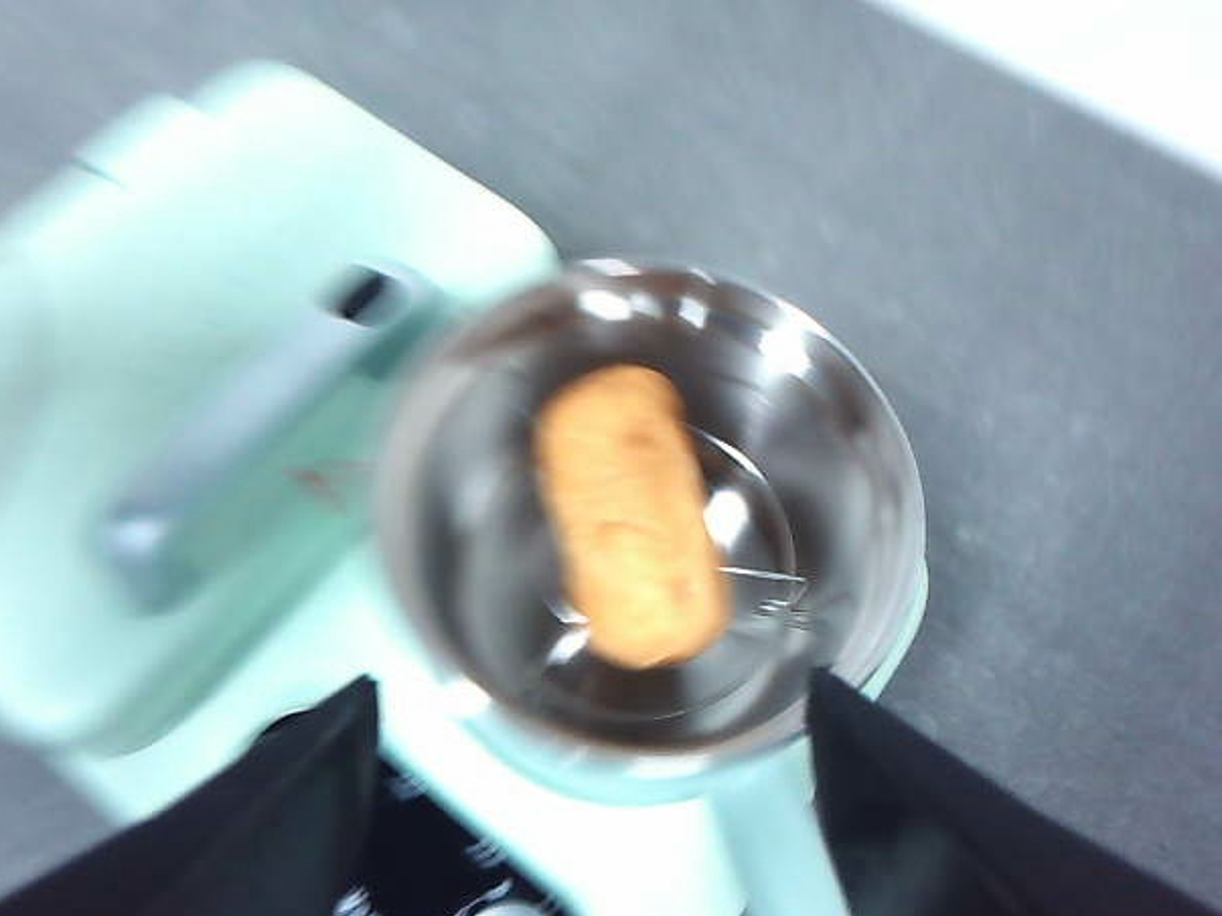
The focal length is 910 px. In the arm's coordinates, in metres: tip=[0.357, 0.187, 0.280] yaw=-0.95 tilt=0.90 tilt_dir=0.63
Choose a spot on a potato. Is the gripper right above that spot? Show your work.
Potato: at (631, 519)
Going straight down, the gripper lands at: (592, 885)
Offset right in the picture ≈ 0.011 m
Offset up in the picture ≈ 0.082 m
Picture right, in the arm's axes = (cos(yaw), sin(yaw)) = (cos(-0.95), sin(-0.95)) = (0.582, -0.813)
Picture up, in the arm's axes = (-sin(yaw), cos(yaw)) = (0.813, 0.582)
Move = offset right × picture right + offset up × picture up = 0.011 × (0.582, -0.813) + 0.082 × (0.813, 0.582) = (0.073, 0.039) m
Target = tip + move = (0.357, 0.187) + (0.073, 0.039) = (0.430, 0.226) m
Distance to move = √(0.073² + 0.039²) = 0.083 m
Lined up (within 0.02 m)? 0.083 ≥ 0.02, so no
